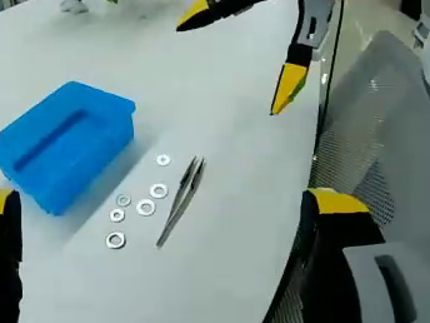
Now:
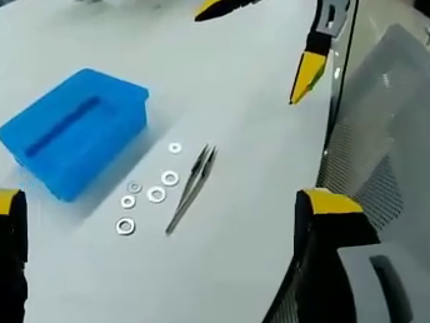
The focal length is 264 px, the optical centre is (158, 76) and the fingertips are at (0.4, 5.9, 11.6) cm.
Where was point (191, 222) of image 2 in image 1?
[182, 235]
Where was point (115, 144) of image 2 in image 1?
[103, 157]
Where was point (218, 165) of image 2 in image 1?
[206, 177]
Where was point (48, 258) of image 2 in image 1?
[39, 270]
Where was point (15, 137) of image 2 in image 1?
[3, 150]
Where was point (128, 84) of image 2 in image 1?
[114, 96]
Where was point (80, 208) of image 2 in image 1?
[69, 222]
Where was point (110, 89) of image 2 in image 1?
[97, 101]
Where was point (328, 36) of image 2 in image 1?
[309, 48]
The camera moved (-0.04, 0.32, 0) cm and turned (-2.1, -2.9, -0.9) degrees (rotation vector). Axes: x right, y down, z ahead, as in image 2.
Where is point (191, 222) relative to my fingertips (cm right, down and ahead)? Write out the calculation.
Same point in image 1: (182, 235)
Lens distortion: too large to triangulate
Estimated depth ≈ 22.9 cm
Right of the camera ≈ 3.2 cm
Down from the camera ≈ 14.3 cm
Offset = (right, down, depth) - fingertips = (3.2, 14.3, 22.9) - (0.4, 5.9, 11.6) = (2.8, 8.4, 11.3) cm
Would closing now pinch that exact spot? no
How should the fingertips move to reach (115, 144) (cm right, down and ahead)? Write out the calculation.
Same point in image 1: (103, 157)
Lens distortion: small
Without the rotation = (103, 157) rotated by (2.1, 2.9, 0.9) degrees = (116, 145)
Disparity in x = 116 - 115 = 1 px, too small to triangulate
Estimated depth ≈ 29.9 cm
Right of the camera ≈ -5.0 cm
Down from the camera ≈ 7.9 cm
Offset = (right, down, depth) - fingertips = (-5.0, 7.9, 29.9) - (0.4, 5.9, 11.6) = (-5.4, 2.0, 18.3) cm
Would closing now pinch that exact spot? no
